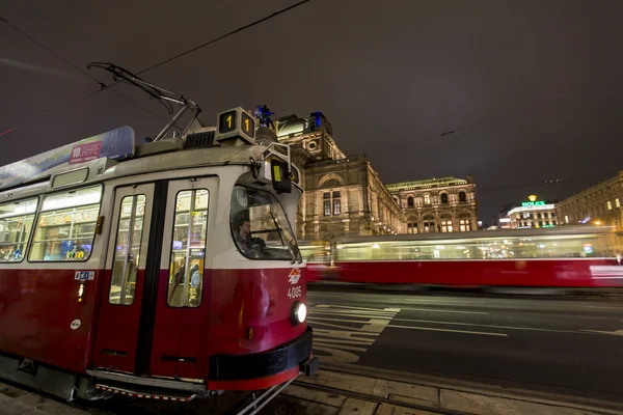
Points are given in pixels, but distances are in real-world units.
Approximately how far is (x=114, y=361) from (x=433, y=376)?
4495 millimetres

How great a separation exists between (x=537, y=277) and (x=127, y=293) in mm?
17441

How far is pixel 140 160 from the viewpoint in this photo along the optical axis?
3.84 meters

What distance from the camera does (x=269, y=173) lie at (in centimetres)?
362

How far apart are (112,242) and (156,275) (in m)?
0.88

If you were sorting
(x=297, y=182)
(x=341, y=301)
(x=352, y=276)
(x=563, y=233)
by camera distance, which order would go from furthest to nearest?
(x=352, y=276) → (x=563, y=233) → (x=341, y=301) → (x=297, y=182)

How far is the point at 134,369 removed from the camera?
3213 mm

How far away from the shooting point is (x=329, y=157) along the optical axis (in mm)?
73375

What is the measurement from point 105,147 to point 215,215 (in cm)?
248

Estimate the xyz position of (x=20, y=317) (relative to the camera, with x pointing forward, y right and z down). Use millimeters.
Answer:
(4219, -4069, 1545)

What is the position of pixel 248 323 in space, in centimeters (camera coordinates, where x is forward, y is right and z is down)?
(303, -63, 116)

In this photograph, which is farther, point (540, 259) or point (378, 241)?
point (378, 241)

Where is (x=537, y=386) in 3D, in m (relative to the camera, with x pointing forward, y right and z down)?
(4.44, 3.32, 2.63)

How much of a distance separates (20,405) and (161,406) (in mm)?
1752

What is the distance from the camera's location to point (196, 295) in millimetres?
3199

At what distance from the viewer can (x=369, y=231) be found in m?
50.8

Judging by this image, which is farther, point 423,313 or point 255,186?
point 423,313

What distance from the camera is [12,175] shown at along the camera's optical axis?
5422 millimetres

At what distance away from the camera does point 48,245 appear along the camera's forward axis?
4.25 metres

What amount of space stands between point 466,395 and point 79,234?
217 inches

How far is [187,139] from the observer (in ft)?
13.5

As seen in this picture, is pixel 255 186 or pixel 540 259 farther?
pixel 540 259

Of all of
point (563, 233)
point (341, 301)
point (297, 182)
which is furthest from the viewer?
point (563, 233)
